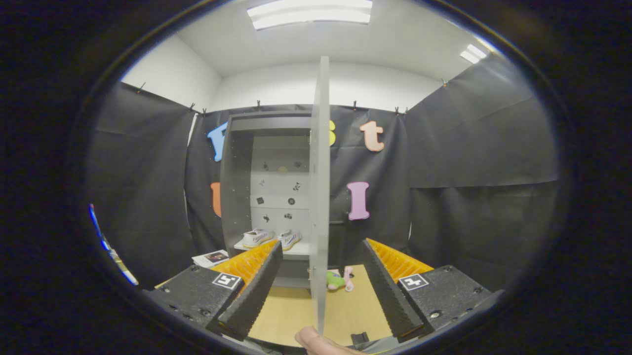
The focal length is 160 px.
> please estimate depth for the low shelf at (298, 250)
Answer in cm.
61.5cm.
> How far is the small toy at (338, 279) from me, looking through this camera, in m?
0.660m.
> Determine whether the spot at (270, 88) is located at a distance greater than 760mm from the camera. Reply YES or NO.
YES.
